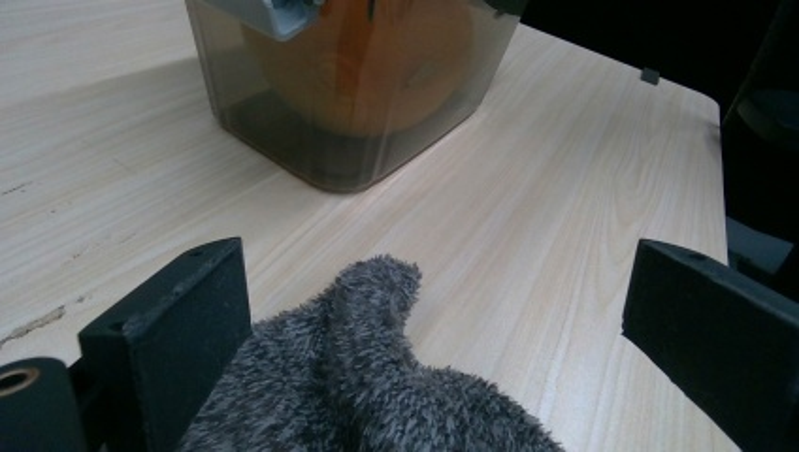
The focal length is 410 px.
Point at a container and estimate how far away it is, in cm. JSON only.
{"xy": [345, 80], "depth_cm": 18.9}
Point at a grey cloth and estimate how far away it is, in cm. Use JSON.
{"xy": [325, 388], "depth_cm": 14.1}
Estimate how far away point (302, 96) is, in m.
0.20
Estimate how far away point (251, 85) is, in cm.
22.1
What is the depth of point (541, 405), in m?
0.17
